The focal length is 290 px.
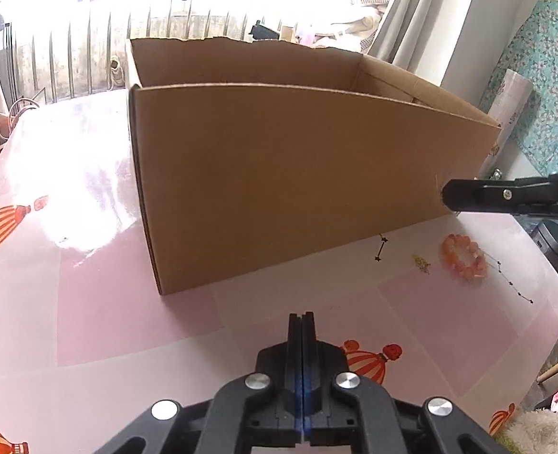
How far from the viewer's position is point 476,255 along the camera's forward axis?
0.236 m

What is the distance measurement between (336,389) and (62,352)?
14.7 cm

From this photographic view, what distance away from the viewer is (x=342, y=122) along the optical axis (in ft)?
0.406

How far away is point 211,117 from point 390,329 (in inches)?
6.13

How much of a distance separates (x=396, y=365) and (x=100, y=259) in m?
0.201

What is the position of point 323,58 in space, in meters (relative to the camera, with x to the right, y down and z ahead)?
(0.053, -0.216, 0.325)

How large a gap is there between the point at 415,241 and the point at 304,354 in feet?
0.616

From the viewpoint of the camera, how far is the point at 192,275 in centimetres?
15.7

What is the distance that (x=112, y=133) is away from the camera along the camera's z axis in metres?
0.304

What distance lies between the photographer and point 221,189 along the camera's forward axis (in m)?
0.123

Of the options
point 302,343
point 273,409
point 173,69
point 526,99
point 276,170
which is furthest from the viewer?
point 526,99

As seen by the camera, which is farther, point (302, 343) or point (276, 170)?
point (276, 170)

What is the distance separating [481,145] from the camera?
0.197m

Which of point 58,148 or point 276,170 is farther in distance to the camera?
point 58,148

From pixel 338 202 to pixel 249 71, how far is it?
0.220m

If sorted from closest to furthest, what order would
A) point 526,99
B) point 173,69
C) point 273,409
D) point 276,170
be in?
point 273,409
point 276,170
point 173,69
point 526,99

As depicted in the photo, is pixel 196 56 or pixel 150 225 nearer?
pixel 150 225

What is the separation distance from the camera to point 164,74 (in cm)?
25.9

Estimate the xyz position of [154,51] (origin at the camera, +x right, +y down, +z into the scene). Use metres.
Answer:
(-0.126, -0.177, 0.236)

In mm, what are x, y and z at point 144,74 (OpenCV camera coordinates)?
(-139, -158, 248)

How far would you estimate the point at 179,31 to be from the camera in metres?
1.802

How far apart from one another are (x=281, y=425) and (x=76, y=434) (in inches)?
4.52

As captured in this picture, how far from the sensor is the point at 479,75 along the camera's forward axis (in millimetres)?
1299
